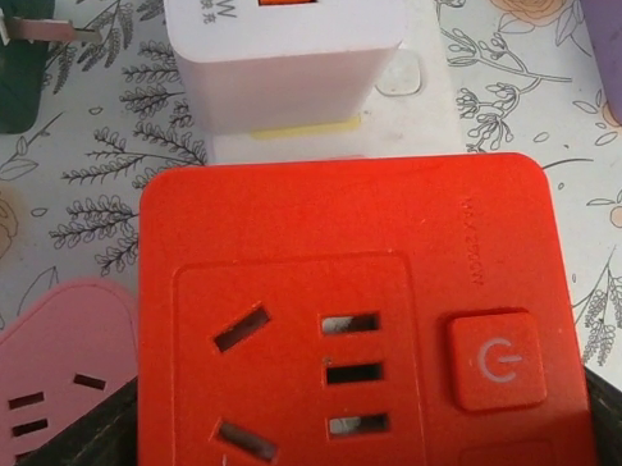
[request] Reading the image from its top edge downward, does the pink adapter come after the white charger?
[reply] yes
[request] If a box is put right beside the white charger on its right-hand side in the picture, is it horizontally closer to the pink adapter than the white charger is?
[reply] no
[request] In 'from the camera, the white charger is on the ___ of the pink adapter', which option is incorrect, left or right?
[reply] left
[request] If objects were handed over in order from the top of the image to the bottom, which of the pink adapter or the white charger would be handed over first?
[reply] the white charger
